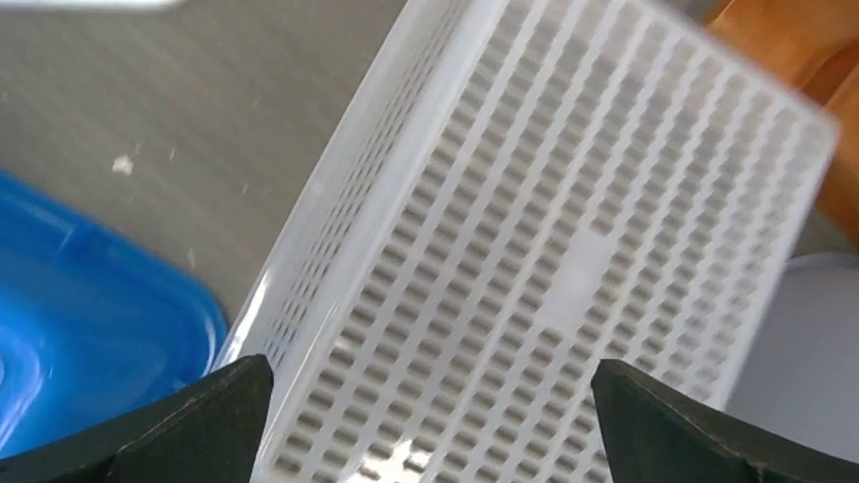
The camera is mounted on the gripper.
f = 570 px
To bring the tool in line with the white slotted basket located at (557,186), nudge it right.
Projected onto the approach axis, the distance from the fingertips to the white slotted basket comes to 118 mm.
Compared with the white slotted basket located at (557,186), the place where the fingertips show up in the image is lower.
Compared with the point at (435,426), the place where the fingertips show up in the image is higher.
